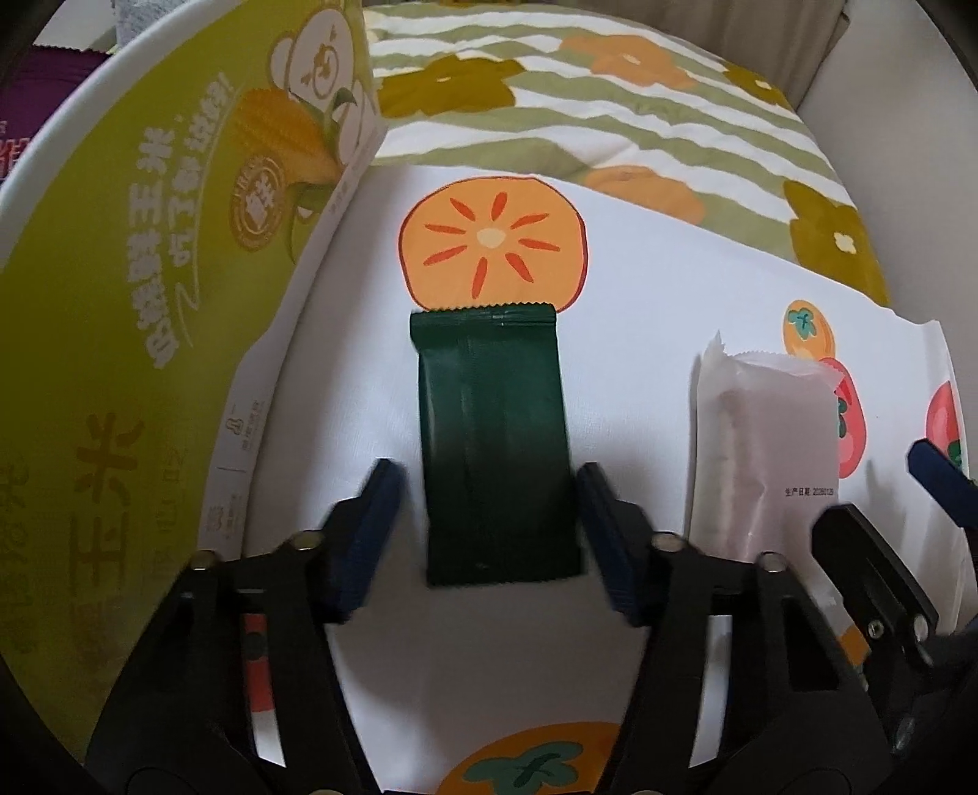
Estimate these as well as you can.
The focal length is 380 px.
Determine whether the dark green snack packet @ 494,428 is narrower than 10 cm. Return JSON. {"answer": true}
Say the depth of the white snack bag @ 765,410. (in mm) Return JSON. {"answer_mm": 94}
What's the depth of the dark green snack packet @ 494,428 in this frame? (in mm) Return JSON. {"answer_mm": 111}
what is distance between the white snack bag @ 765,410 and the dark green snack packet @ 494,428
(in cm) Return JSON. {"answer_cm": 8.7}
